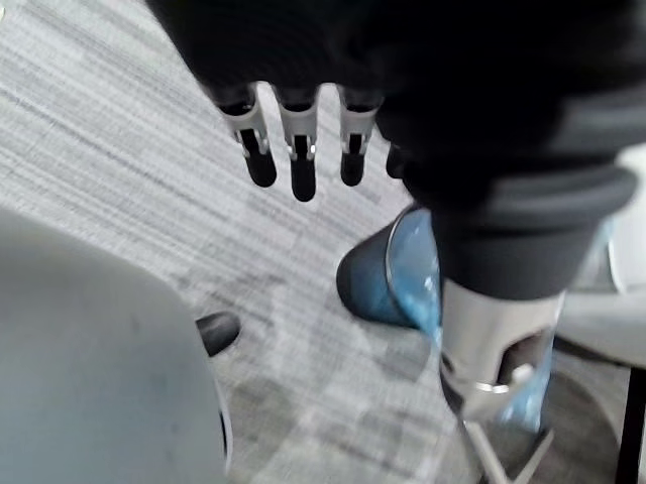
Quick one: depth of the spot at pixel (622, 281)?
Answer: 50.1 cm
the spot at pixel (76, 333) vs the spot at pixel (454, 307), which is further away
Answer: the spot at pixel (76, 333)
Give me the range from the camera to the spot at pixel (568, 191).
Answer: 4.7 cm
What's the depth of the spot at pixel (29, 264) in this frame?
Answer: 15.1 cm
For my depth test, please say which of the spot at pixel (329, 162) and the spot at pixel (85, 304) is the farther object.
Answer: the spot at pixel (329, 162)
